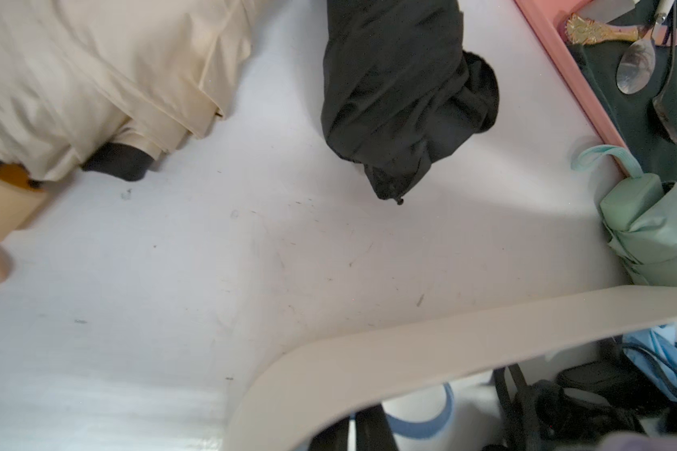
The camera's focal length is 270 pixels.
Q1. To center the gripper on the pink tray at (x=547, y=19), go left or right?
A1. right

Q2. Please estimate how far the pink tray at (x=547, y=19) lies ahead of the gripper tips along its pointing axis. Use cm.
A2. 20.1

